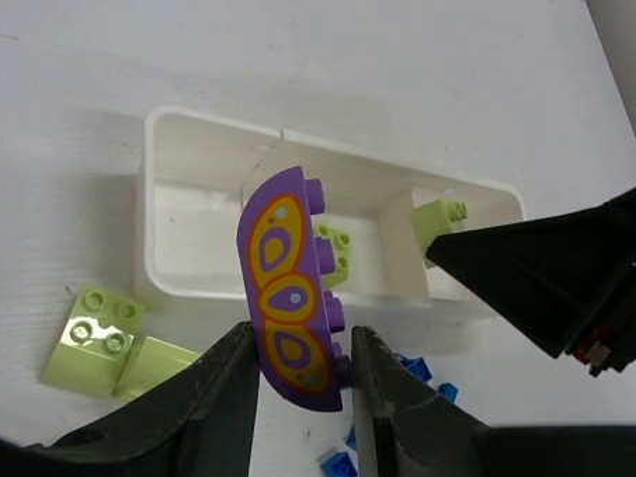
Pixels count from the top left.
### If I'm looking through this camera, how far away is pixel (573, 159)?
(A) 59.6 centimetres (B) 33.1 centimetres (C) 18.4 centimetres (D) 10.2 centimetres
(A) 59.6 centimetres

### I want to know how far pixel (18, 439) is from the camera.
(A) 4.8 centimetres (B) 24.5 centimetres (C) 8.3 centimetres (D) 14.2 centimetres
(B) 24.5 centimetres

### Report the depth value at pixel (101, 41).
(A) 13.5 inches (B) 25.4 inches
(A) 13.5 inches

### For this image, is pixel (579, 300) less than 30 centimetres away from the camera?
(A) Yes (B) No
(A) Yes

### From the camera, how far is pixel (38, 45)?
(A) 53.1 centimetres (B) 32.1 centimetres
(B) 32.1 centimetres

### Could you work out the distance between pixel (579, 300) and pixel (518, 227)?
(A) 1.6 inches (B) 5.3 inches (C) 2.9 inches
(A) 1.6 inches

